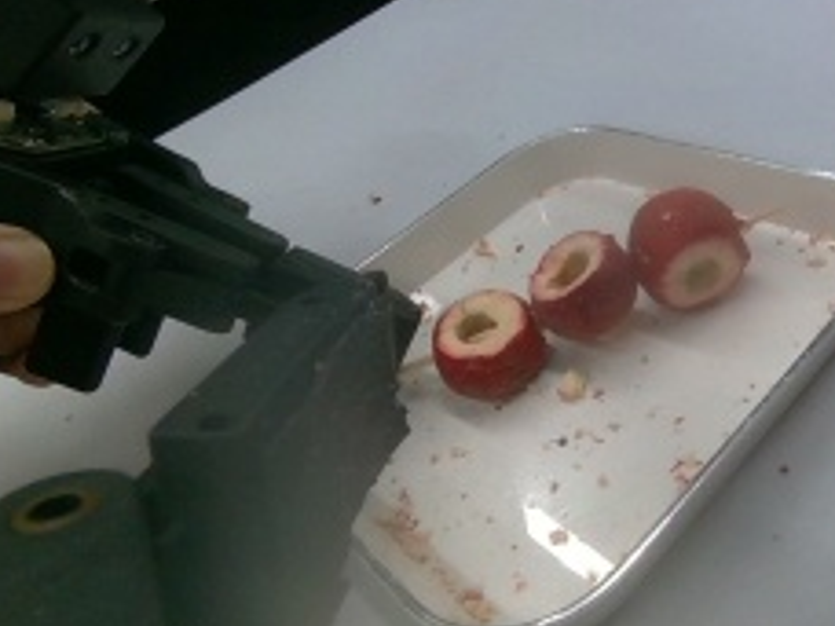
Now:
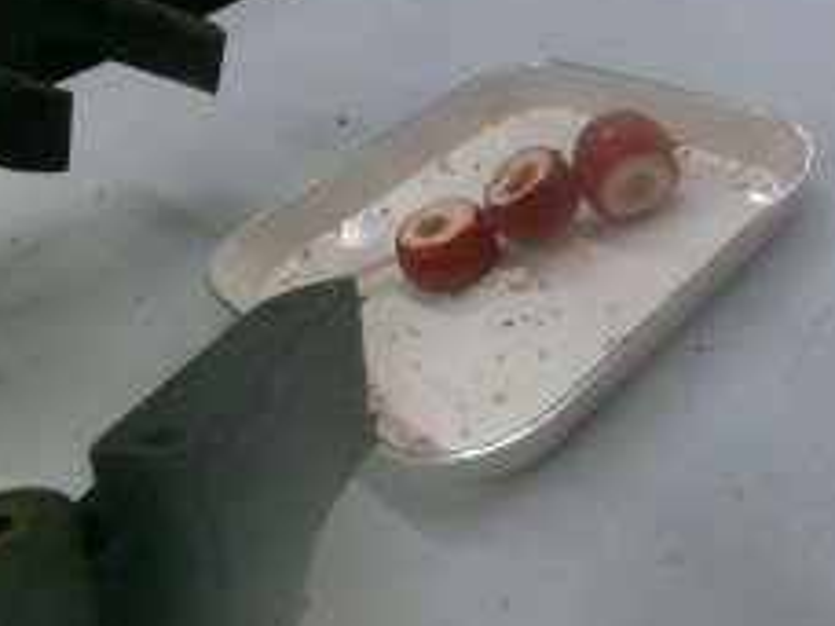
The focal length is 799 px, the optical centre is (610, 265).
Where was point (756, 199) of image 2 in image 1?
[833, 279]
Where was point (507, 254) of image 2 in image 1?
[556, 354]
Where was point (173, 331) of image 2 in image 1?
hidden
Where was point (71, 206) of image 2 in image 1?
hidden
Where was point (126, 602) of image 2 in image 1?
on the gripper
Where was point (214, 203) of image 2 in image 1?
hidden
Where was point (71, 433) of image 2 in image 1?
hidden
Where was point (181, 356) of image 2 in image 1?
hidden
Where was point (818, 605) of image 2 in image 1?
out of view
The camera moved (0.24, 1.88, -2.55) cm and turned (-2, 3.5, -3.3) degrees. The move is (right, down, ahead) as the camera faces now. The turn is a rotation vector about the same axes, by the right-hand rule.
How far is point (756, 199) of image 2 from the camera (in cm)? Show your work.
In image 1: (833, 279)
Lens distortion: small
With the camera's turn undone = (833, 279) rotated by (2, -3.5, 3.3) degrees = (781, 262)
Parallax in y = 262 - 199 = 63 px
Pixels from centre = 262 - 265 = -3 px
Depth = (focal length * move down - pixels from centre * move ahead) / parallax = (799 * 1.88 - (-3) * (-2.55)) / 63 = (1502.12 - 7.65) / 63 = 1494.47 / 63 = 23.7 cm
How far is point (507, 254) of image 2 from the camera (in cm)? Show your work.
In image 1: (556, 354)
Lens distortion: small
With the camera's turn undone = (556, 354) rotated by (2, -3.5, 3.3) degrees = (503, 322)
Parallax in y = 322 - 254 = 68 px
Pixels from centre = 322 - 265 = 57 px
Depth = (focal length * move down - pixels from centre * move ahead) / parallax = (799 * 1.88 - 57 * (-2.55)) / 68 = (1502.12 - (-145.35)) / 68 = 1647.47 / 68 = 24.2 cm
